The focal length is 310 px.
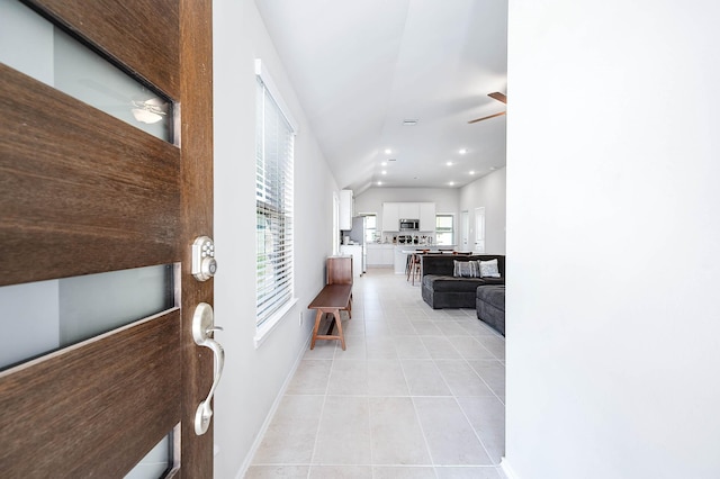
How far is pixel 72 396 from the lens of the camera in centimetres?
41

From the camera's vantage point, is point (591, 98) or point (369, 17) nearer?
point (591, 98)

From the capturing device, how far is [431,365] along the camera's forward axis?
291cm

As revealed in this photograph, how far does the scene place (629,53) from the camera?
0.92m

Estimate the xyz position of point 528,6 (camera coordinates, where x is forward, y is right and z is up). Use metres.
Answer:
(1.40, 0.77, 1.07)

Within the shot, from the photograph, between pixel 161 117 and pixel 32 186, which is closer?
pixel 32 186

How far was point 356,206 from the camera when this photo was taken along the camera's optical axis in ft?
37.4

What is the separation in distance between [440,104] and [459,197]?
774 cm

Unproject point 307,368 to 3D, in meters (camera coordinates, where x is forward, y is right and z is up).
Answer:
(2.81, -0.48, -1.18)

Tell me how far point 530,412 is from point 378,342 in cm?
224

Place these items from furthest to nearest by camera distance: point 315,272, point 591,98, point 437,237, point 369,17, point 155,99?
point 437,237 → point 315,272 → point 369,17 → point 591,98 → point 155,99

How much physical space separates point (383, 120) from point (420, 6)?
2.39 meters

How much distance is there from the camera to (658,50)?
2.75ft

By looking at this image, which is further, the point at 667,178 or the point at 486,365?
the point at 486,365

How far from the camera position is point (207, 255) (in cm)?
71

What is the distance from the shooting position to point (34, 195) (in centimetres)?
37

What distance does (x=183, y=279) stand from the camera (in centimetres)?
65

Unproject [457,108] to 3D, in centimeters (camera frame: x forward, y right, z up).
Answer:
(431, 137, 184)

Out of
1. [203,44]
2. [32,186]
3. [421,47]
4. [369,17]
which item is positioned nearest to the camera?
[32,186]

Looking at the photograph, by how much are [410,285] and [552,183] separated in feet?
21.5

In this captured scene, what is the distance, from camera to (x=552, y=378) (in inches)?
49.1

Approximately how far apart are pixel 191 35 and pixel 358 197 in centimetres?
1084

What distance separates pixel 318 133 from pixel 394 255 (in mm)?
7139
